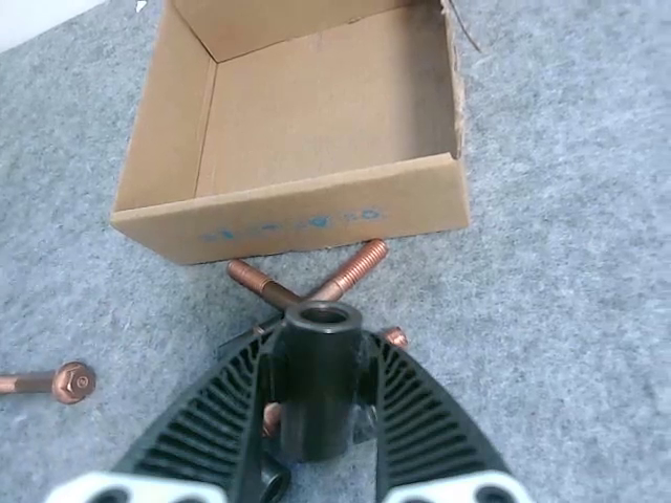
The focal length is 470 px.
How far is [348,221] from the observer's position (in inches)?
7.88

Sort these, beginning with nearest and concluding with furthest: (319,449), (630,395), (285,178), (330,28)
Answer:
(319,449) < (630,395) < (285,178) < (330,28)

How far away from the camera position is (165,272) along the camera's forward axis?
10.13 inches

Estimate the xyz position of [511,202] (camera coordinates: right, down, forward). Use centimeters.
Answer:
(7.1, -2.1, 20.6)

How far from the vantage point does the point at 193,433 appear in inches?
3.45

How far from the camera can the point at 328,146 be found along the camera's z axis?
251 millimetres

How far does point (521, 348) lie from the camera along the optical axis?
0.592 ft

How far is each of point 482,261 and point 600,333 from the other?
5.1 centimetres

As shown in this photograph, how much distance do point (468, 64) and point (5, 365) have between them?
30.5 centimetres

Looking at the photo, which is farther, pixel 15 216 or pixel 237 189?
pixel 15 216

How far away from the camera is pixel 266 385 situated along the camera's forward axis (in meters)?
0.11

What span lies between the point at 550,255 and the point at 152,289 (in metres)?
0.20

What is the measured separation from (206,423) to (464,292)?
13.1 cm

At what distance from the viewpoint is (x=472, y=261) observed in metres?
0.20

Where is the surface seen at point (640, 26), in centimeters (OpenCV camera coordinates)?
(13.4, -10.4, 21.7)

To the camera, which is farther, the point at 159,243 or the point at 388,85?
the point at 388,85

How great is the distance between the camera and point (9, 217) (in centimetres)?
32.5
